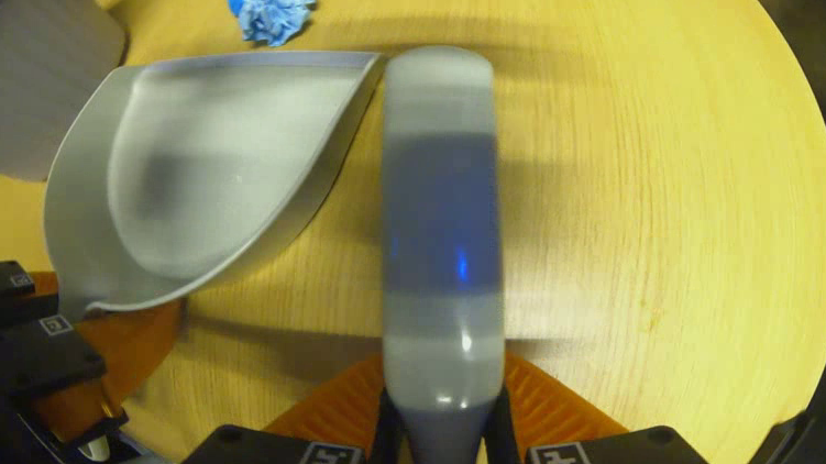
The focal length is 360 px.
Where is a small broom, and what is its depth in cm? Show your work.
Pixel: (441, 233)
Opposite edges: (384, 327), (502, 326)
Apparent span = sqrt((502 - 384)**2 + (327 - 326)**2) = 118 px
Physical span ~ 3.5 cm
Depth = focal length * physical span / apparent span = 360 * 3.5 / 118 = 10.7 cm
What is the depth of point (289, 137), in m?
0.170
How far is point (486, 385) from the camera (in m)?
0.101
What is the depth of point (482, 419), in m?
0.101
